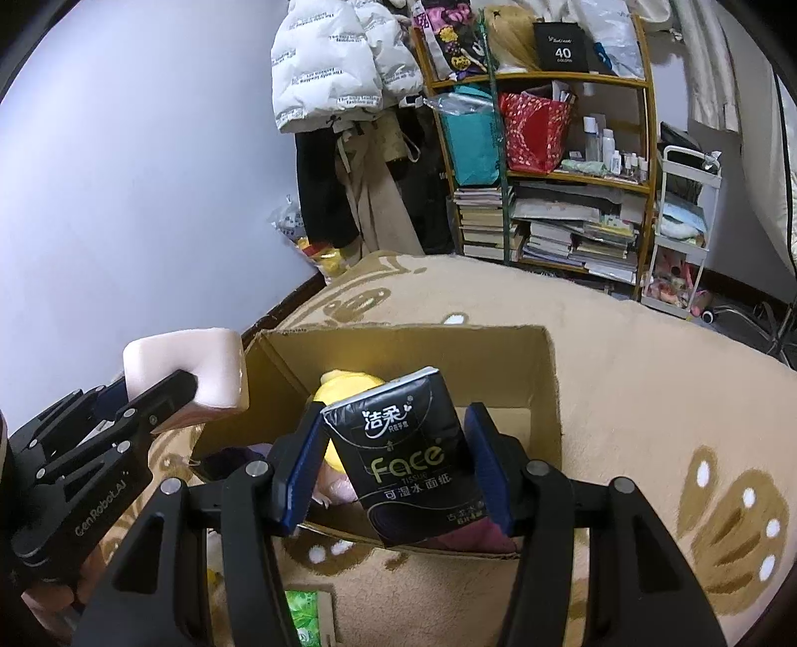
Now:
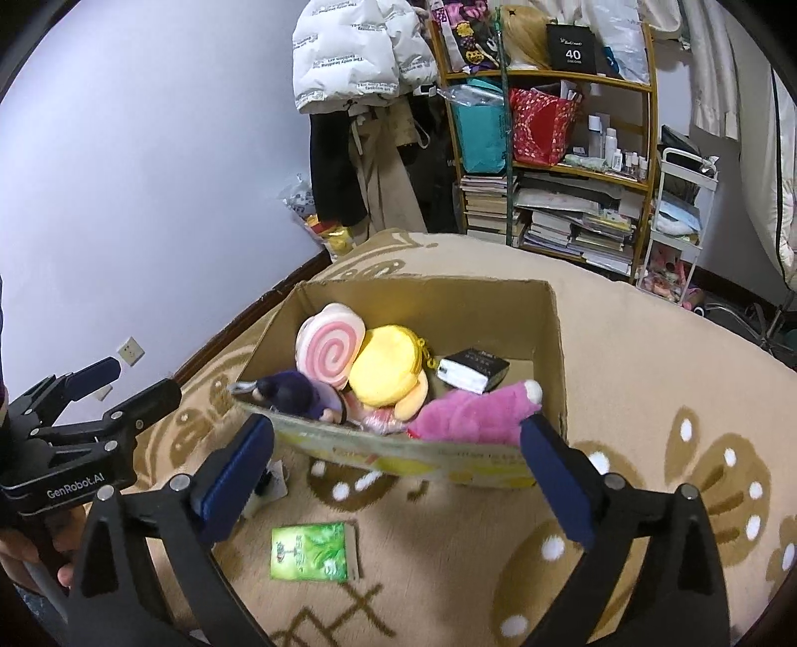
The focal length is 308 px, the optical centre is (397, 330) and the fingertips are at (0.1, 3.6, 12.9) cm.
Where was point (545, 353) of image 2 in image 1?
[541, 402]
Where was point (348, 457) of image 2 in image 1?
[319, 525]
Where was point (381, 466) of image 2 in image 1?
[355, 534]
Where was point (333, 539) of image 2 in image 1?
[305, 607]
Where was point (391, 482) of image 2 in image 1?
[368, 549]
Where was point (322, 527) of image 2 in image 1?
[295, 594]
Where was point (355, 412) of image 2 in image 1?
[324, 477]
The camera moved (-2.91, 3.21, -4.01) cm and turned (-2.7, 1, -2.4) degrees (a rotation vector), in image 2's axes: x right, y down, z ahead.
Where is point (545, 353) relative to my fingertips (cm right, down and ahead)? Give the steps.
In image 1: (541, 402)
Lens distortion: too large to triangulate
Depth by eye ~ 24.1 cm
Right of the camera ~ 12.6 cm
Down from the camera ~ 2.0 cm
From the fingertips = (right, down, depth) - fingertips = (12.6, 2.0, 24.1) - (0.1, 3.6, 12.9) = (12.5, -1.6, 11.2) cm
If I closed now, would that point be between the fingertips? no
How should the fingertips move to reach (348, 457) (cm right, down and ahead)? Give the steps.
In image 1: (319, 525)
Lens distortion: too large to triangulate
Depth by eye ~ 23.9 cm
Right of the camera ~ -4.1 cm
Down from the camera ~ 10.6 cm
From the fingertips = (right, down, depth) - fingertips = (-4.1, 10.6, 23.9) - (0.1, 3.6, 12.9) = (-4.2, 7.0, 11.0) cm
If I closed now, would that point be between the fingertips? no
